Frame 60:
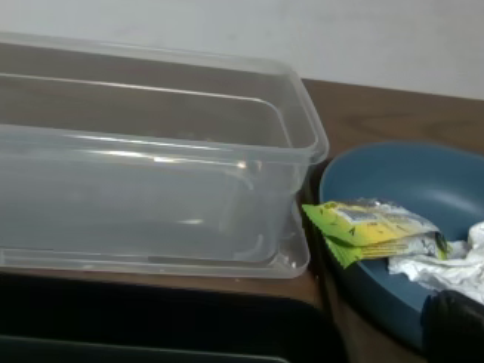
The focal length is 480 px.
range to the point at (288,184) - 29.2 centimetres.
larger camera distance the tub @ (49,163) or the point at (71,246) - The point at (71,246).
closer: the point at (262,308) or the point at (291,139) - The point at (262,308).
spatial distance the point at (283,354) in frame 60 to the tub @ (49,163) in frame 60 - 17.2 centimetres.
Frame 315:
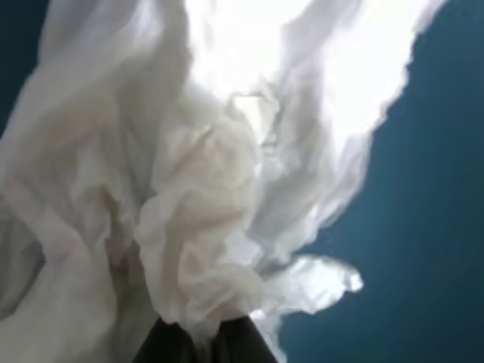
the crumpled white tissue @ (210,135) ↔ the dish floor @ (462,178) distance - 4.6 centimetres.
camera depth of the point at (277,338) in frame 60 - 27.8 centimetres.
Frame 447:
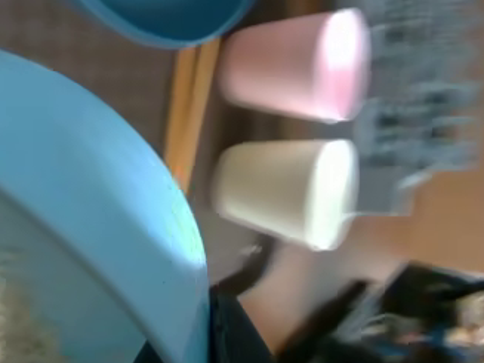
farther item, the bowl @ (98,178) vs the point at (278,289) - The point at (278,289).
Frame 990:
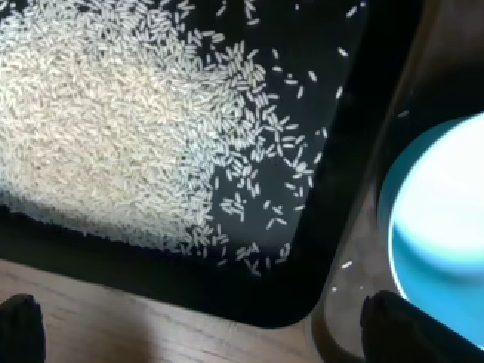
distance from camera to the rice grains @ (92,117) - 24.6 centimetres.
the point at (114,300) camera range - 27.9 centimetres.
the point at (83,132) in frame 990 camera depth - 24.7 centimetres.
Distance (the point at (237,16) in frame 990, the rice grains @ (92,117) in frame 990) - 9.2 centimetres.
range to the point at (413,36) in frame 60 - 59.1 centimetres.
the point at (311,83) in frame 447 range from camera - 30.6 centimetres.
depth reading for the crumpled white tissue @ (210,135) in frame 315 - 8.4 centimetres.
